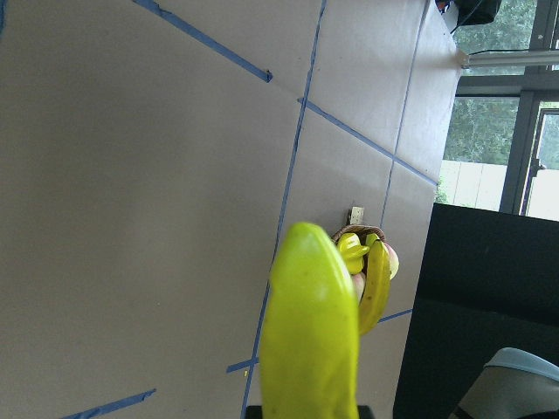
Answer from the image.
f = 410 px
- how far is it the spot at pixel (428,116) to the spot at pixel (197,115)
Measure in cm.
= 83.3
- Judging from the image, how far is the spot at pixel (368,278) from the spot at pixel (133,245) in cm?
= 43.5
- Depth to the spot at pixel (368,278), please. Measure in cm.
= 70.9
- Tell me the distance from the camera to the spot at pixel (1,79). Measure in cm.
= 29.2
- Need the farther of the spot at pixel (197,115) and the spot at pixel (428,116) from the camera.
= spot at pixel (428,116)
